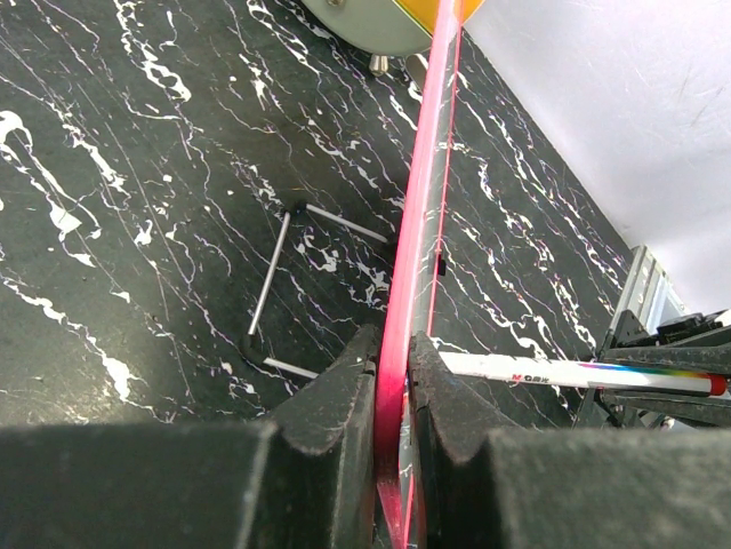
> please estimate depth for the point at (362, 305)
~17.5 inches
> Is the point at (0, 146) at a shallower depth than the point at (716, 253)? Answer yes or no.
yes
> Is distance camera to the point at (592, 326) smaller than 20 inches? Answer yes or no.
no
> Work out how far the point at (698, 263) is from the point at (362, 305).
~26.6 inches
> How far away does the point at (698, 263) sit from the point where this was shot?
~31.5 inches
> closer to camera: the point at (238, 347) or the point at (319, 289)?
the point at (238, 347)
